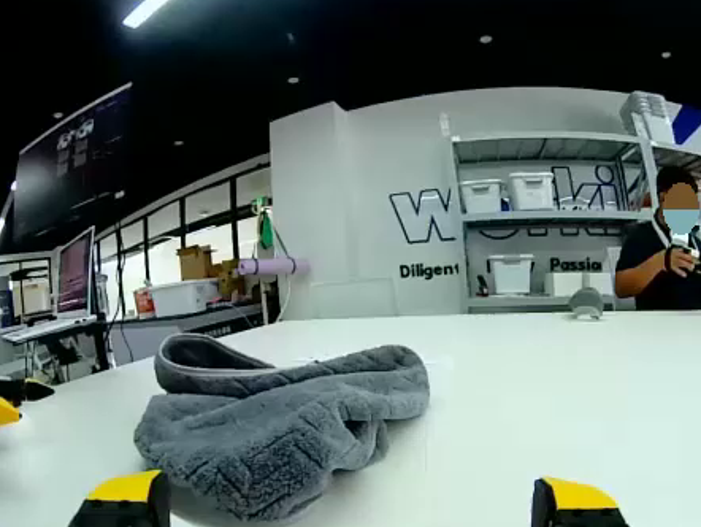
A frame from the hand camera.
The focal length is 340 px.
### Please tell me the depth of point [586, 276] as seen from the camera. Roughly is fine.
1.9 meters

### Please tell me the depth of the shelves seen at [530, 232] as seen from the camera. Roughly is fine.
2.5 meters

### Please tell me the depth of point [189, 264] as seen from the camera. Roughly is fine.
2.8 meters

### Please tell me the depth of point [148, 397] as seen from the camera. Roughly is fine.
0.4 meters

### Please tell me the depth of point [241, 196] as seen from the camera. Roughly is fine.
4.0 meters

### Please tell me the depth of point [357, 213] as seen from the camera. Roughly is fine.
3.0 meters

